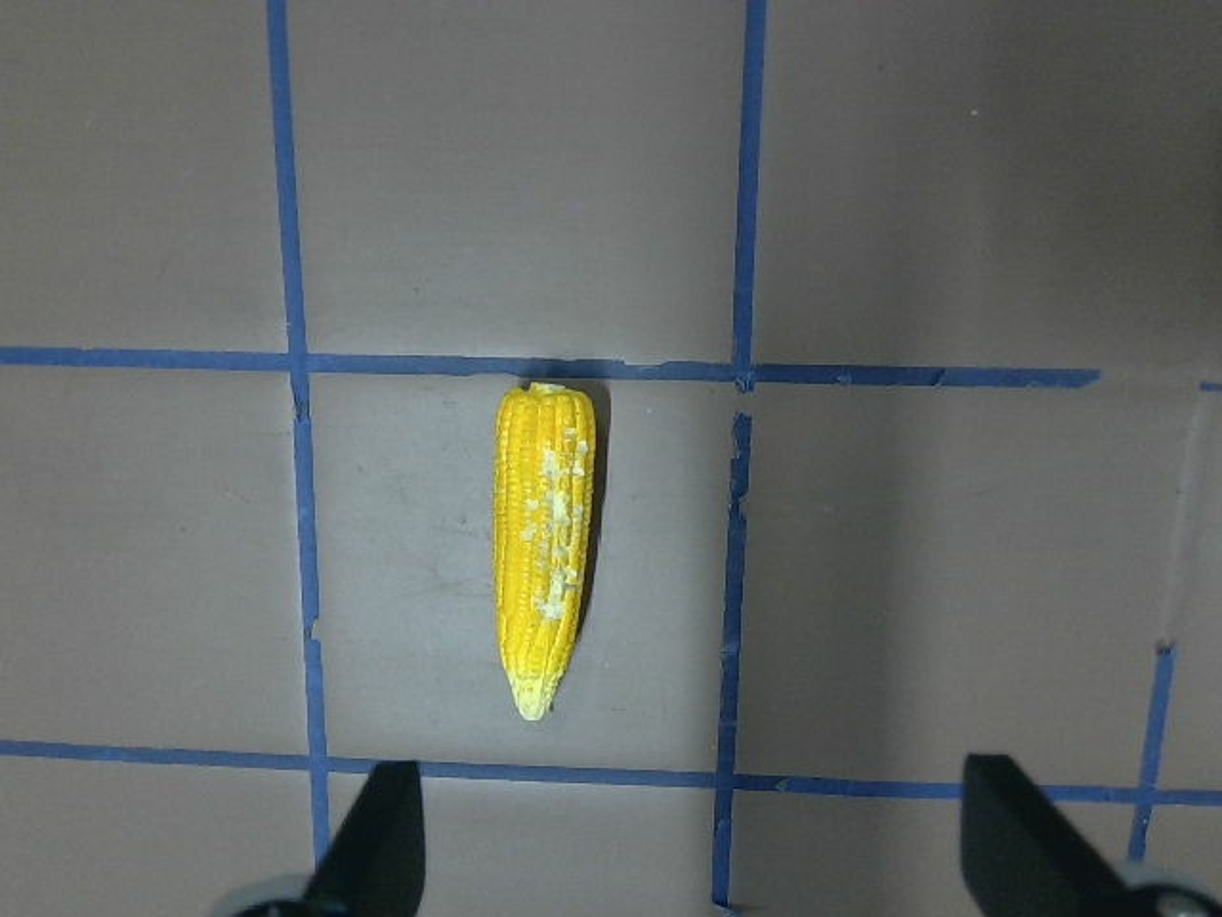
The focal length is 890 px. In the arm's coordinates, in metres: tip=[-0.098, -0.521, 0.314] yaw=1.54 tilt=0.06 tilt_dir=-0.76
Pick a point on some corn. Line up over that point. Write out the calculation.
Corn: pixel (545, 421)
Spot straight below the gripper: (667, 472)
Error right in the picture ≈ -0.060 m
Error up in the picture ≈ 0.034 m
Picture right, in the arm's axes = (cos(yaw), sin(yaw)) = (cos(1.54), sin(1.54)) = (0.031, 1.000)
Picture up, in the arm's axes = (-sin(yaw), cos(yaw)) = (-1.000, 0.031)
Move = error right × picture right + error up × picture up = -0.060 × (0.031, 1.000) + 0.034 × (-1.000, 0.031) = (-0.036, -0.059) m
Goal = tip + move = (-0.098, -0.521) + (-0.036, -0.059) = (-0.134, -0.580) m
Distance to move = √((-0.036)² + (-0.059)²) = 0.069 m
Lined up before moving (within 0.02 m)? 0.069 ≥ 0.02, so no
